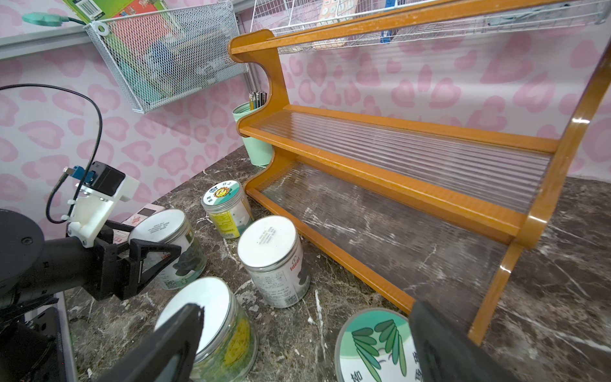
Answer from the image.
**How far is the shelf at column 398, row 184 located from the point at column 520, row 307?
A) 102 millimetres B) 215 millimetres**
B) 215 millimetres

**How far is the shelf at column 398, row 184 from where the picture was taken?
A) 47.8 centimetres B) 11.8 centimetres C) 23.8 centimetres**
C) 23.8 centimetres

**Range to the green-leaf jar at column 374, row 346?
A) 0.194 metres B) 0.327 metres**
A) 0.194 metres

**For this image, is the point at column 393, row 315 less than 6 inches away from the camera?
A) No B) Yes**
A) No

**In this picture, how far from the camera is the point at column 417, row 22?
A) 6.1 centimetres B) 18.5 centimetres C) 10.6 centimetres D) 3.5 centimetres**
B) 18.5 centimetres

